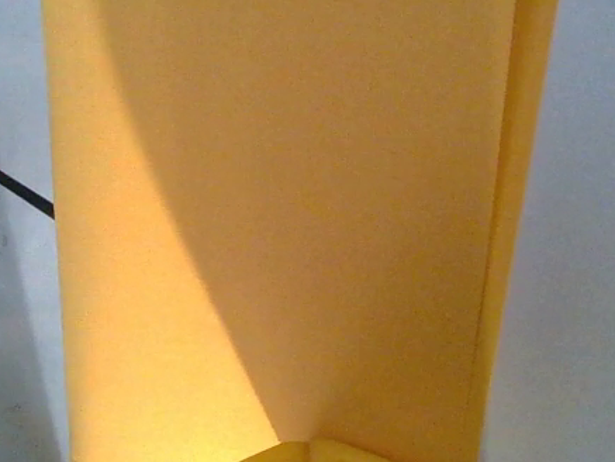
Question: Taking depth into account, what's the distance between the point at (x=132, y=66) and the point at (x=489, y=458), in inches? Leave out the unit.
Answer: 3.7

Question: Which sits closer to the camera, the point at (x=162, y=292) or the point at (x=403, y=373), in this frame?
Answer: point at (x=403, y=373)

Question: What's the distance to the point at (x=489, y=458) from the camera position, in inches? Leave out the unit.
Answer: 2.9

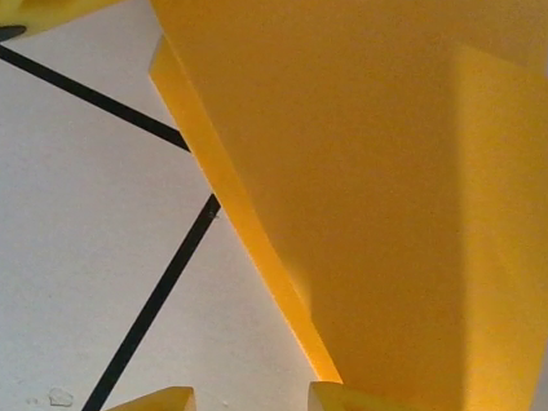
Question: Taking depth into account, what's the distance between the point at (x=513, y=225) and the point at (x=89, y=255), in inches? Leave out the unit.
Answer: 4.0

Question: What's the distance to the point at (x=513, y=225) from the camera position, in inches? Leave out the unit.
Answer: 4.6

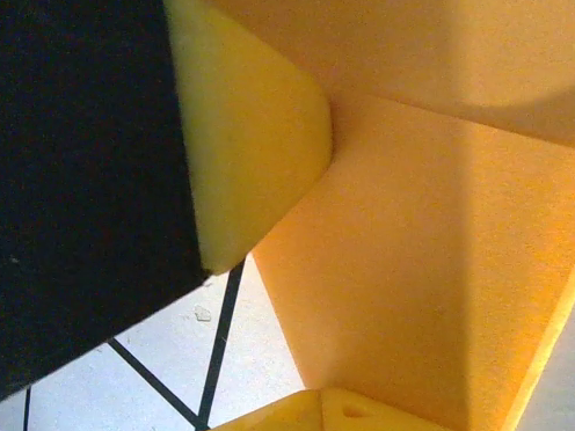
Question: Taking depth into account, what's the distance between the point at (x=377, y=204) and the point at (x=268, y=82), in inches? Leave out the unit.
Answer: 1.2

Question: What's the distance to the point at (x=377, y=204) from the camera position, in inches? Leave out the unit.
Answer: 3.2

